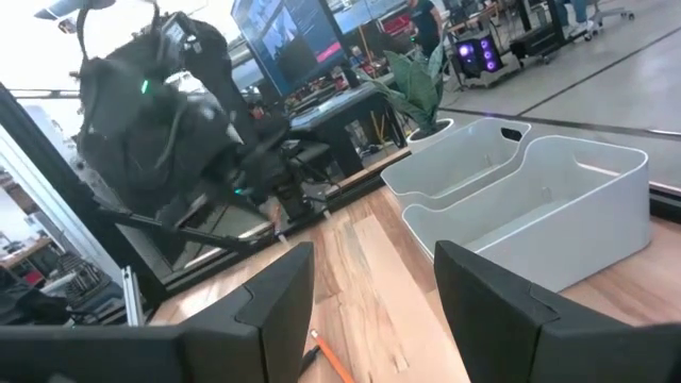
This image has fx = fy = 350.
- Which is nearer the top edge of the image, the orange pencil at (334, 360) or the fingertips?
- The fingertips are nearer the top of the image than the orange pencil at (334, 360).
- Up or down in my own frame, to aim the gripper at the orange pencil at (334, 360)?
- Go down.
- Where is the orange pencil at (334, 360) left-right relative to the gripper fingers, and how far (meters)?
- 0.018 meters left.
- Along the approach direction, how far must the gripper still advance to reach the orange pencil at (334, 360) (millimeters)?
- Estimated 179 millimeters.
